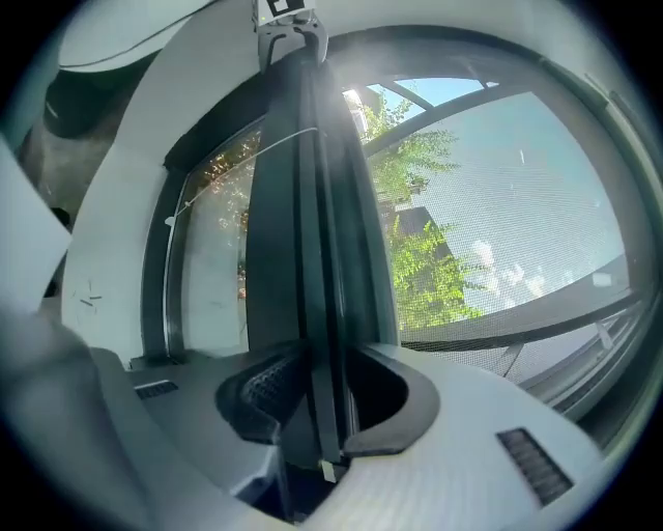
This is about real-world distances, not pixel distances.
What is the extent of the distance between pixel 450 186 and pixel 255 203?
440 millimetres

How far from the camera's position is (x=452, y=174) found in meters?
0.31

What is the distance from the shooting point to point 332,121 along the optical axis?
12.6 centimetres

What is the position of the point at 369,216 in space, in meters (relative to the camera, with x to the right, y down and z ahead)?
(0.028, -0.035, 0.109)

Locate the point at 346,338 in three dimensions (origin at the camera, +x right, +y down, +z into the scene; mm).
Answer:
(10, 50, 98)

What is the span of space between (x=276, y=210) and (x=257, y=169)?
72mm

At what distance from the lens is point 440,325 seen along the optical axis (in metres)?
0.31

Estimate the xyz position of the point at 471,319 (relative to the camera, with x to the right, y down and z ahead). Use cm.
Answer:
(31.5, 12.6, 26.8)

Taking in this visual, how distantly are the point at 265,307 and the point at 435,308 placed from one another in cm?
36.7

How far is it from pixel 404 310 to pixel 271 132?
1.403ft

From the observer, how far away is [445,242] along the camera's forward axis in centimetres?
32.1

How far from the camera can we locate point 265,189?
0.14m

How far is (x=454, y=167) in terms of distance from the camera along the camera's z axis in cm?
31.0

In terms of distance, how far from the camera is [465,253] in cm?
29.5

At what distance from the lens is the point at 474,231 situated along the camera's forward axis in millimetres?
284

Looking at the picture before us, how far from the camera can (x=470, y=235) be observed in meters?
0.29
